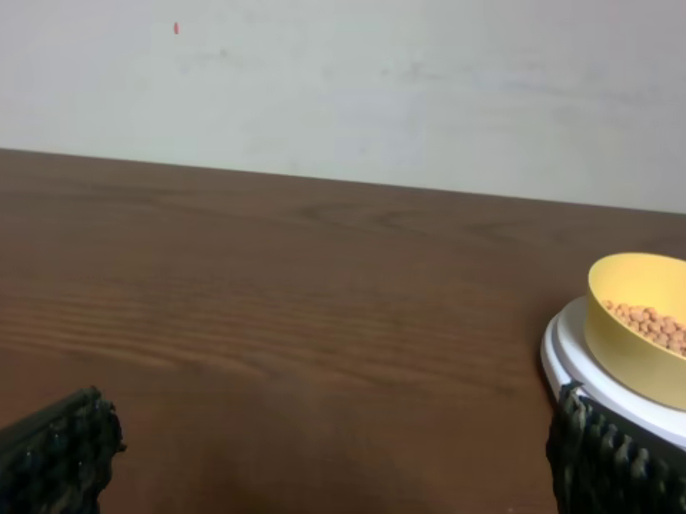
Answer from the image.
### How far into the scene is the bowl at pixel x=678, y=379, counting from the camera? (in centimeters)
I'd estimate 25.5 centimeters.

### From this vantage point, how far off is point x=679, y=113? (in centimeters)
Approximately 56.2 centimeters.

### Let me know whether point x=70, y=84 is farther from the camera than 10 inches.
yep

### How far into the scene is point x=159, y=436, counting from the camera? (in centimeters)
Maybe 26.6 centimeters.

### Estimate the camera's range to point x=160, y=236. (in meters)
About 0.451 meters from the camera.

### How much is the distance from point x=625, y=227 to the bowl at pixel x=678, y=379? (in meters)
roughly 0.373 meters

